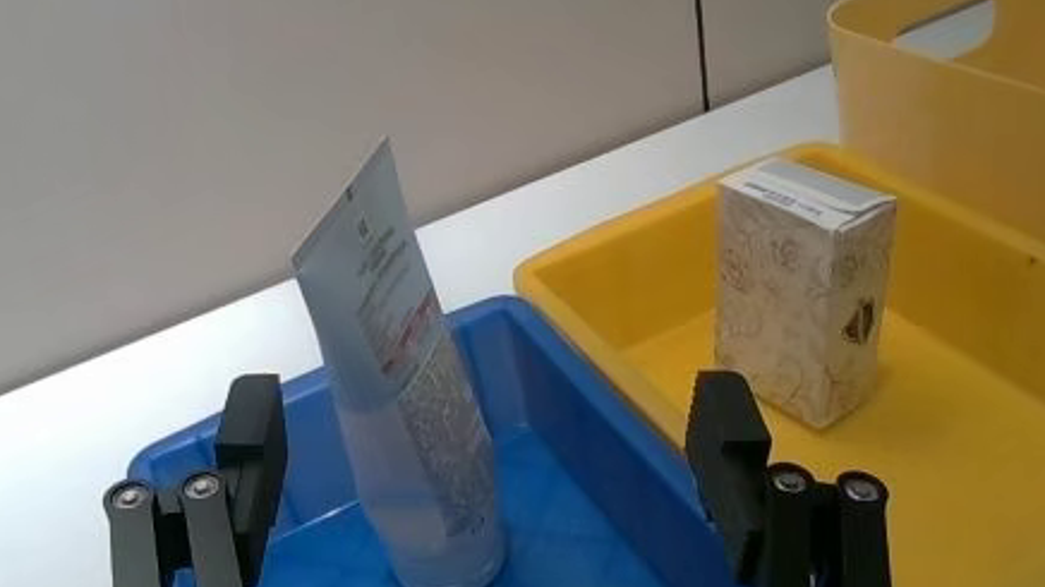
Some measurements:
Operator: The beige box at x=804, y=250 — how wide is it in reality?
Robot: Around 0.065 m
Operator: Guess how far the beige box at x=804, y=250 is from the lens.
Robot: Around 0.348 m
Operator: Give the true size of the beige box at x=804, y=250 along its longest axis.
Robot: Around 0.099 m
